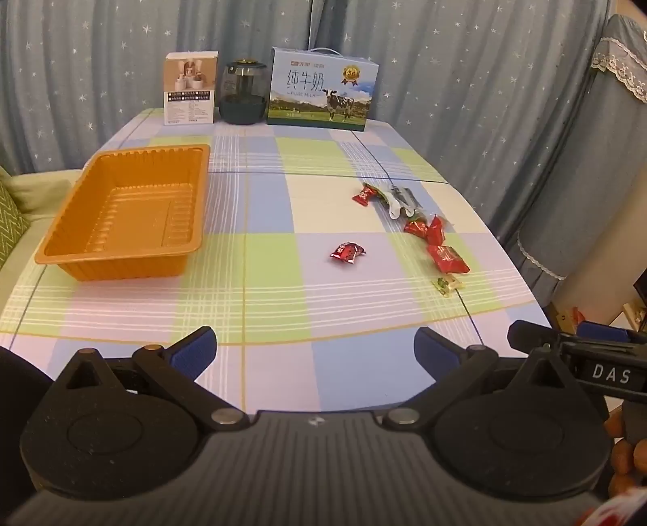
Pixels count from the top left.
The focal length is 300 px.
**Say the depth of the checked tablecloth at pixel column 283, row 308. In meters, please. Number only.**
0.34

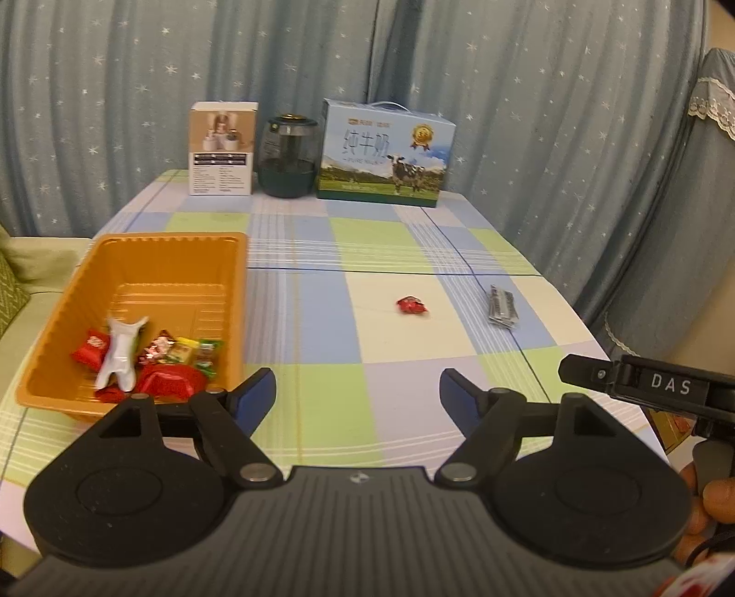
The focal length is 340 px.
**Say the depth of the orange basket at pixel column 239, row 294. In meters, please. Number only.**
0.33

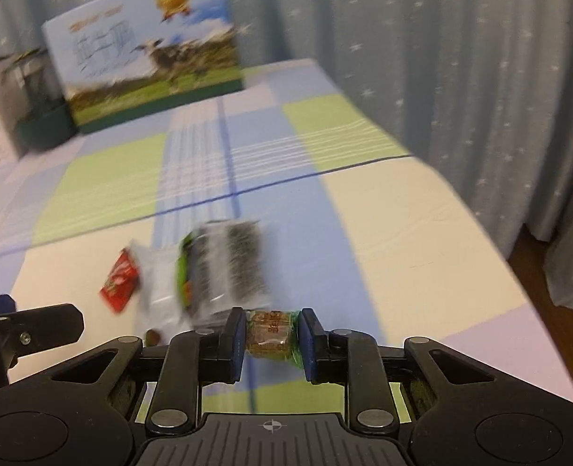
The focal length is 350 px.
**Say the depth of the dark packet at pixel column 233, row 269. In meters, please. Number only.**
0.21

